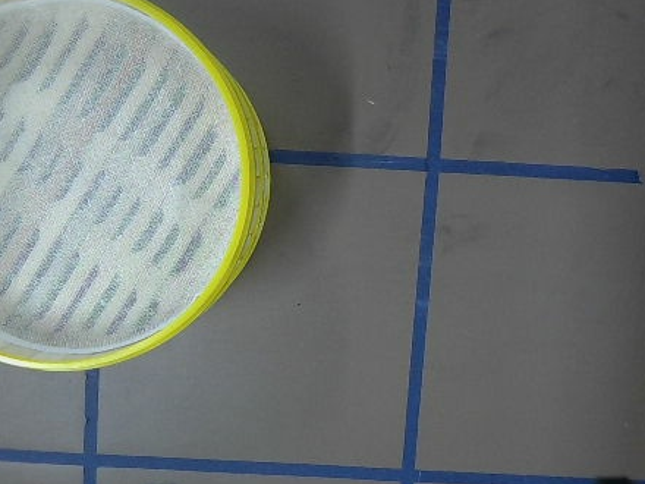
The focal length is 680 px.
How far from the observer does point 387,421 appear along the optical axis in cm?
51.4

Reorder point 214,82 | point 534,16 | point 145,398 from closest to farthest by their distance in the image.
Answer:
point 214,82
point 534,16
point 145,398

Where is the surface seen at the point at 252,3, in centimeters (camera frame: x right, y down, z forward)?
(-4.9, -16.8, 47.9)

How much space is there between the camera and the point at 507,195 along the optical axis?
1.617 ft

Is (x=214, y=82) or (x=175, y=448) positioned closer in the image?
(x=214, y=82)

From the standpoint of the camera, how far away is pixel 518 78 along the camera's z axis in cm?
48.3

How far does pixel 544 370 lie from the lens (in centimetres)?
50.8

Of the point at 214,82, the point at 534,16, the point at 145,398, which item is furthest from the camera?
the point at 145,398

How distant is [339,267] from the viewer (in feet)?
1.641

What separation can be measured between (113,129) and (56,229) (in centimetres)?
7.0

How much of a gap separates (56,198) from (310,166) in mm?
174

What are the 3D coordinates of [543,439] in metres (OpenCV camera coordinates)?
(0.169, 0.151, 0.515)

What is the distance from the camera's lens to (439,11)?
0.478 m

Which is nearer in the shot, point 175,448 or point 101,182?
point 101,182

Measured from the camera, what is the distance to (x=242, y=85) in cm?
48.5

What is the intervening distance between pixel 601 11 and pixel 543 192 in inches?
5.29

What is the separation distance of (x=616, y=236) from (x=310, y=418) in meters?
0.266

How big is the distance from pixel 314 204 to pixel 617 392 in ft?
0.887

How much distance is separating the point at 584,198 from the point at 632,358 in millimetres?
128

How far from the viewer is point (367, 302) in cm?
50.3

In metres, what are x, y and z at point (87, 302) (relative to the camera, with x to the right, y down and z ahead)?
(-0.143, 0.037, 0.416)

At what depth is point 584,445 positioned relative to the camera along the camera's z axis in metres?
0.515

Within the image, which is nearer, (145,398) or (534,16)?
(534,16)
